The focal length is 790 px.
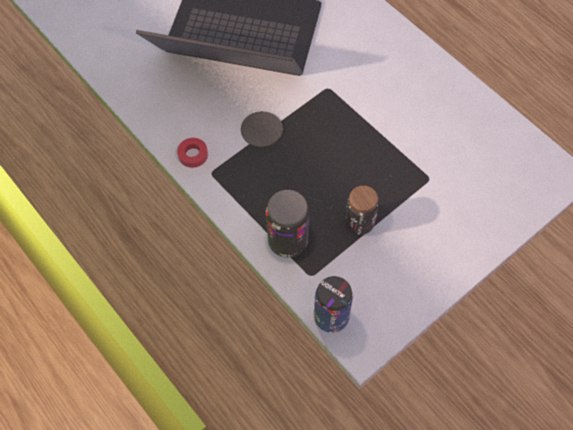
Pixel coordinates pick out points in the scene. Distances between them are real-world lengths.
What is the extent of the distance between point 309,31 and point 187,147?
1.369ft

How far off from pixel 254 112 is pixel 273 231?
0.363m

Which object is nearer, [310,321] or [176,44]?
[310,321]

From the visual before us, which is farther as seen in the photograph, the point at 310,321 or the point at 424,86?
the point at 424,86

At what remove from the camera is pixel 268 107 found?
5.814 feet

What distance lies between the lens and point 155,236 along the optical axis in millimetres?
2399

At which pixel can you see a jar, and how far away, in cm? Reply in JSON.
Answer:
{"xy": [332, 304], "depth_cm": 141.6}

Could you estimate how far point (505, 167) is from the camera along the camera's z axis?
1.695 metres

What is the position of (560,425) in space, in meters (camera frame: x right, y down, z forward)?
(0.736, 0.565, 2.124)

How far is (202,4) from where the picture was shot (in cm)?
190.0

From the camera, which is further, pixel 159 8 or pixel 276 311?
pixel 276 311

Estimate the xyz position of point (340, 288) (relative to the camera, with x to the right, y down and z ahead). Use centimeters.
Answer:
(9.8, 13.2, 143.0)

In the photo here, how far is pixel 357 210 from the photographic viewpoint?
60.32 inches

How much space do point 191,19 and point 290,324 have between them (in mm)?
899

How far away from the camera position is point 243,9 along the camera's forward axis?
1.892 m

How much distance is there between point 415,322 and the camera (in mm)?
1533

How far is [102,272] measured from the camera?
234.4 cm

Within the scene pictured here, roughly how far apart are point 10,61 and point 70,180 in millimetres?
544
